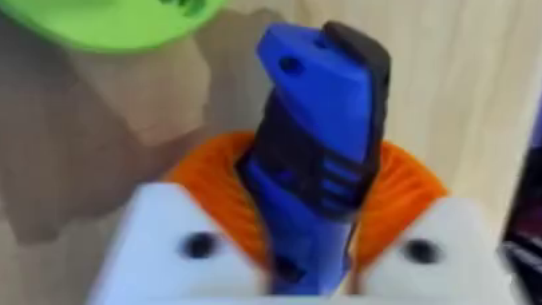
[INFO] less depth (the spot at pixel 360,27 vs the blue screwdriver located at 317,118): the blue screwdriver located at 317,118
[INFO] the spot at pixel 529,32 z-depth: 0.370 m
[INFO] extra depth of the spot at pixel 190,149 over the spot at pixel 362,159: 0.035 m
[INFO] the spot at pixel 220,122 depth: 0.204 m
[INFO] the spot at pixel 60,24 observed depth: 0.127 m
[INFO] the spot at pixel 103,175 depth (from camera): 0.180 m
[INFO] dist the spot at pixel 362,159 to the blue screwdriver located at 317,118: 0.021 m
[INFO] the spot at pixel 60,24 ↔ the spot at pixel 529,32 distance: 0.360 m
